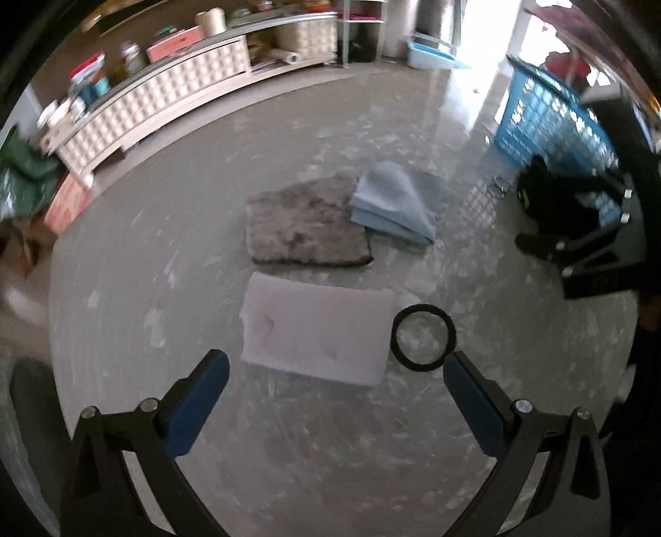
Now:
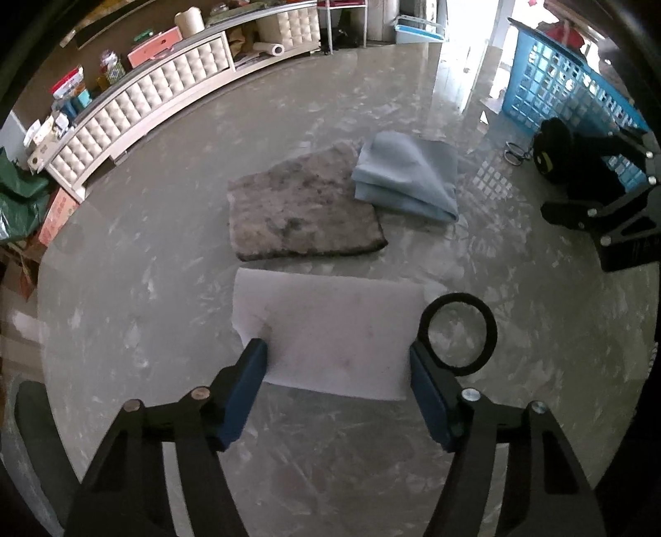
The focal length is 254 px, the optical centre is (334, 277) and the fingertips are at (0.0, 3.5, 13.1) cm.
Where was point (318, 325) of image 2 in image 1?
[313, 320]
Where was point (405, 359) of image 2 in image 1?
[380, 354]
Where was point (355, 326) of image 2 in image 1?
[342, 322]
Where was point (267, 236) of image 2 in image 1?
[278, 246]
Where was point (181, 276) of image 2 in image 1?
[201, 270]
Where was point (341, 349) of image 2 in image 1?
[329, 343]
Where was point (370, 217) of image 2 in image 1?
[361, 236]
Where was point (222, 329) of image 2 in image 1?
[234, 318]
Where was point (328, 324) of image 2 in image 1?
[321, 319]
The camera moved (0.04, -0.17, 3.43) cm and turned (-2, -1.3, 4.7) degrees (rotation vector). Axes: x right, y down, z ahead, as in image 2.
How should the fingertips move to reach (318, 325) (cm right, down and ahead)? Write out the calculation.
In image 1: (313, 320)
Lens distortion: small
Corrected for the turn = (313, 320) rotated by (2, 1.3, -4.7) degrees = (322, 312)
Shift in y = 312 - 325 = -13 px
Pixels from centre = 312 - 277 = 35 px
Depth = (focal length * move down - pixels from centre * move ahead) / shift = (254 * (-0.17) - 35 * 3.43) / (-13) = (-43.18 - 120.05) / (-13) = -163.23 / (-13) = 12.6 cm
Right of the camera = (x - centre x) * depth / focal length = (318 - 334) * 12.6 / 254 = -0.8 cm
Down from the camera = (y - centre y) * depth / focal length = (325 - 277) * 12.6 / 254 = 2.4 cm
Offset = (right, down, depth) - fingertips = (-0.8, 2.4, 12.6) - (0.0, 3.5, 13.1) = (-0.8, -1.1, -0.5) cm
Between the fingers? maybe
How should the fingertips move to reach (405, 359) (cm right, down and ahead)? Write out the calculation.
In image 1: (380, 354)
Lens distortion: too large to triangulate
Estimated depth: about 11.5 cm
Right of the camera: about 3.5 cm
Down from the camera: about 4.0 cm
Offset = (right, down, depth) - fingertips = (3.5, 4.0, 11.5) - (0.0, 3.5, 13.1) = (3.5, 0.5, -1.6) cm
Between the fingers? maybe
